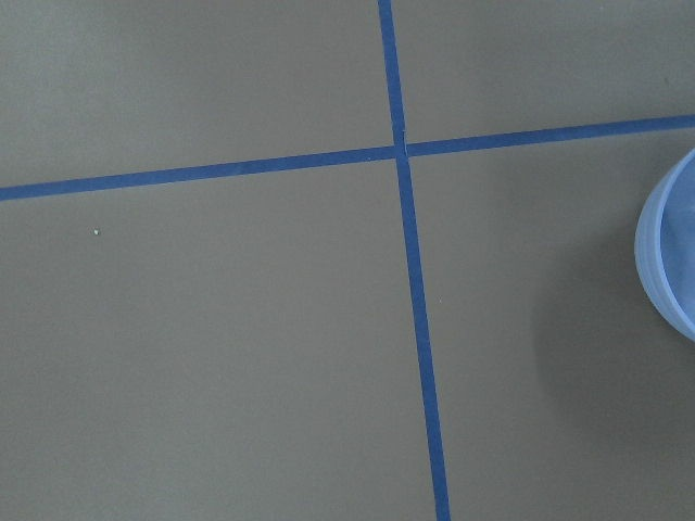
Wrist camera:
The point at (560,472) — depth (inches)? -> 14.3 in
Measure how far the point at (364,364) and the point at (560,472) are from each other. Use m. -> 0.161 m
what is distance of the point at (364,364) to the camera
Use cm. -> 36.9 cm
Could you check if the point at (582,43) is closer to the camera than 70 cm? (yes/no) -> yes
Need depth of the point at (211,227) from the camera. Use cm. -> 37.7 cm
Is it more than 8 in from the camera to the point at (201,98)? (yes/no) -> yes
